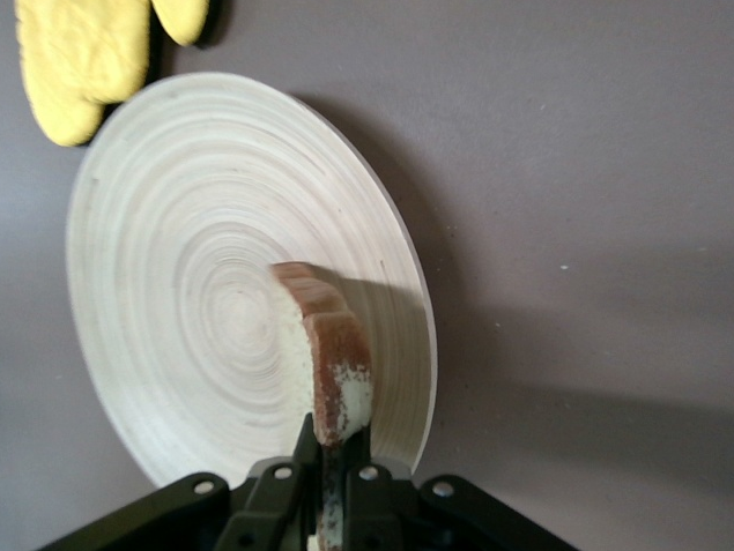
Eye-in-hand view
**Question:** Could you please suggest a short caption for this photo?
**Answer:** A black gripper holds a slice of bread over a round, pale plate.

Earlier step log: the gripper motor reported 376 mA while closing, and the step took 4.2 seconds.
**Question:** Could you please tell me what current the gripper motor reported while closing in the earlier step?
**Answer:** The gripper motor reported 376 mA while closing.

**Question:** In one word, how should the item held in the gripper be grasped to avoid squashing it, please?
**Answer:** Gently

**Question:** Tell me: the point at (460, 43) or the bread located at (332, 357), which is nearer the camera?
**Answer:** the bread located at (332, 357)

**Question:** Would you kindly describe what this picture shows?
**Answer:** A black gripper is holding a slice of bread with a brown crust above a round, pale plate with a ringed pattern, on a grey-brown surface with something yellow and padded in the corner.

